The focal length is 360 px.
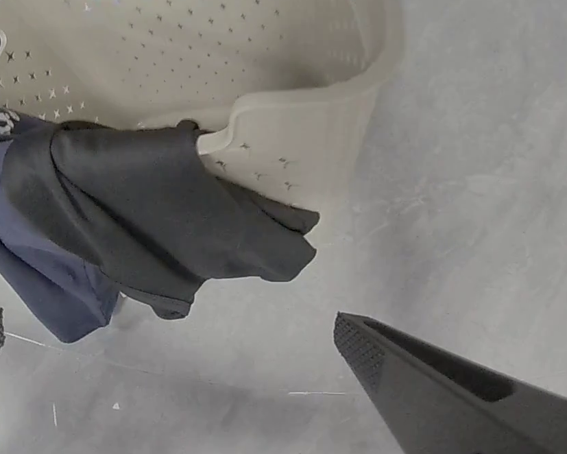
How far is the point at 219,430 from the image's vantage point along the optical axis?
0.434 meters

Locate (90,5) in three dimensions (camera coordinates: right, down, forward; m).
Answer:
(-0.212, -0.253, 0.314)

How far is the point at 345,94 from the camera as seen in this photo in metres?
0.150

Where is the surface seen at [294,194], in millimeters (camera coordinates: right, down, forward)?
(9, -24, 279)

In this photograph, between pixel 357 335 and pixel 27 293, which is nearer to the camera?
pixel 357 335

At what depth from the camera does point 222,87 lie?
1.639ft

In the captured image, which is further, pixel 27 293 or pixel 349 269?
pixel 349 269

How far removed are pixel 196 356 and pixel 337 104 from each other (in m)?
0.399

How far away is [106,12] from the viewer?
12.93 inches

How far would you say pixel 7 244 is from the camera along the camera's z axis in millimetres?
245

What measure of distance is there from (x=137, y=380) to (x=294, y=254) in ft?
0.968

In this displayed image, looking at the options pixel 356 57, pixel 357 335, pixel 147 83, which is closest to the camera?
pixel 357 335

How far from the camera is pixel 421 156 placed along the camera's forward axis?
51.1 cm

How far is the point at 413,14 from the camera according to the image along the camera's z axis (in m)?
0.584

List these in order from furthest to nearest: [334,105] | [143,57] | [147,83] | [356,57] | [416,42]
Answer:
[416,42] > [147,83] > [143,57] > [356,57] > [334,105]

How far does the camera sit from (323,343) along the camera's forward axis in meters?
0.457

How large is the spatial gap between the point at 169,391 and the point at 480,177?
0.498 m

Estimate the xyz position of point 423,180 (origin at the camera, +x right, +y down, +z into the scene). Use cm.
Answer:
(19.4, -5.7, 50.2)

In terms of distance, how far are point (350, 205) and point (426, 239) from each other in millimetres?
108

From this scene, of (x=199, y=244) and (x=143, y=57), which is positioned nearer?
(x=199, y=244)

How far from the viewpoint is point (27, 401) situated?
1.458ft

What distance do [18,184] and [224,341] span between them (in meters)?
0.341

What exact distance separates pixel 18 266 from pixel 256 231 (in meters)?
0.223
